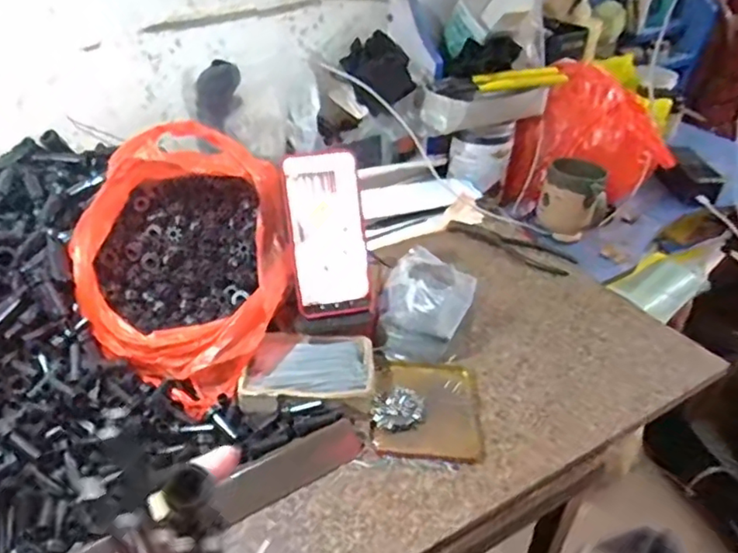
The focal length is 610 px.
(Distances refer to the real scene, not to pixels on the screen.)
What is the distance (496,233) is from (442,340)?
0.285 metres

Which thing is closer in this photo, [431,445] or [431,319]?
[431,445]

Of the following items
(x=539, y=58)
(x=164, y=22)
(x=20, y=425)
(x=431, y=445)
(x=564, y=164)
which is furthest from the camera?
(x=539, y=58)

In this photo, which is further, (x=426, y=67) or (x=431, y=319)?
(x=426, y=67)

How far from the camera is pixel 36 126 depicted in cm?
76.4

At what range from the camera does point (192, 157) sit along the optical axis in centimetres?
62.7

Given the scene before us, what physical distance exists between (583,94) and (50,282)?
0.796m

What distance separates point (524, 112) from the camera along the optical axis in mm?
938

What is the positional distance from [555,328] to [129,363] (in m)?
0.457

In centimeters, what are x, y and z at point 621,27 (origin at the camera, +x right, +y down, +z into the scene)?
(49.0, -48.3, 123.4)

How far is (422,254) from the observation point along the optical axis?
2.258 ft

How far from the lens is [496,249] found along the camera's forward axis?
2.736 feet

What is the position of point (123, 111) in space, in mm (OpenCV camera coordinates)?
(-338, -226, 821)

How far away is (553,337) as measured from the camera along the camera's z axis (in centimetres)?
68.5

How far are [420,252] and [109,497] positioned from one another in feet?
1.314

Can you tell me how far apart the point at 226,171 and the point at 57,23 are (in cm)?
32.0

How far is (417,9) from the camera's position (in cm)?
95.7

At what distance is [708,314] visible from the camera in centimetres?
138.6

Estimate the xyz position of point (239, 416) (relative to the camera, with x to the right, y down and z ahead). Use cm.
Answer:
(-12.1, 13.1, 55.3)

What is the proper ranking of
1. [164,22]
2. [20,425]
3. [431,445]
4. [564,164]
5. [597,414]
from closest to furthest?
[20,425] < [431,445] < [597,414] < [164,22] < [564,164]

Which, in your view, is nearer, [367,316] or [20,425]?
[20,425]

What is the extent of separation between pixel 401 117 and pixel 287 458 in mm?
573

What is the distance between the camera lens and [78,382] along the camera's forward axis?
1.737 ft
